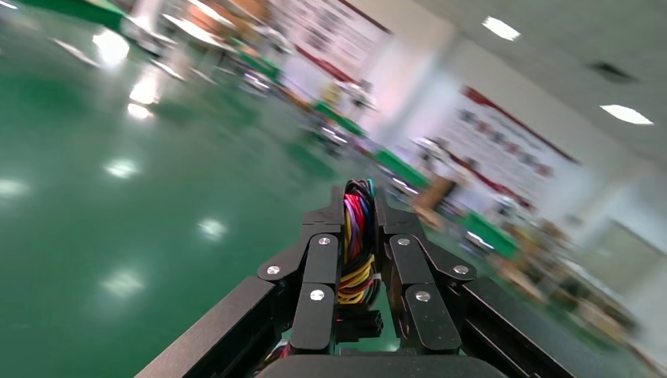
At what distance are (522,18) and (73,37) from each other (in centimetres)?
491.4

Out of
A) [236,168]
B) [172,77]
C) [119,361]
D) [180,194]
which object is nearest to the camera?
[119,361]

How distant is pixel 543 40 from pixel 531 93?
108.8 centimetres

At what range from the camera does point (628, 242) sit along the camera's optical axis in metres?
5.068

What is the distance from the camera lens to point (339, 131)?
5577mm

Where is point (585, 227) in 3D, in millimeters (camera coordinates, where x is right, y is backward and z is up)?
(3828, -5209, -535)

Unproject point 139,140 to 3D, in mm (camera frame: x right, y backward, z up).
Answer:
(-1513, -2630, 405)

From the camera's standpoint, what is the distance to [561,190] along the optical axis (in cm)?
521.0

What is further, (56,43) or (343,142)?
(343,142)

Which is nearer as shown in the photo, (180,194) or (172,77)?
(180,194)

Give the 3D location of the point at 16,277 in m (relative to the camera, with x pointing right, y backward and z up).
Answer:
(-1.307, -1.394, -0.346)

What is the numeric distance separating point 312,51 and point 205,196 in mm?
3919

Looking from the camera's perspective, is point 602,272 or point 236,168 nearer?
point 236,168

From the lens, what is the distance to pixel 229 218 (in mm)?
2470

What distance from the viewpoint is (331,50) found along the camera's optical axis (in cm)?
556.3

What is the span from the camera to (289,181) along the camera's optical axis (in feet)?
11.508

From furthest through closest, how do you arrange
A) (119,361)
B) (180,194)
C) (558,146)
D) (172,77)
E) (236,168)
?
(558,146)
(172,77)
(236,168)
(180,194)
(119,361)

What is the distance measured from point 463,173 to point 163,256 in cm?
470.8

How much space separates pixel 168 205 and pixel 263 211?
2.493 ft

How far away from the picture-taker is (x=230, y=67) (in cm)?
550.2

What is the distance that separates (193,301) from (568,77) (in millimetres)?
5073

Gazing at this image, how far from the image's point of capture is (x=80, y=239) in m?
1.686

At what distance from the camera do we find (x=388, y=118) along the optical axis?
561.2 cm
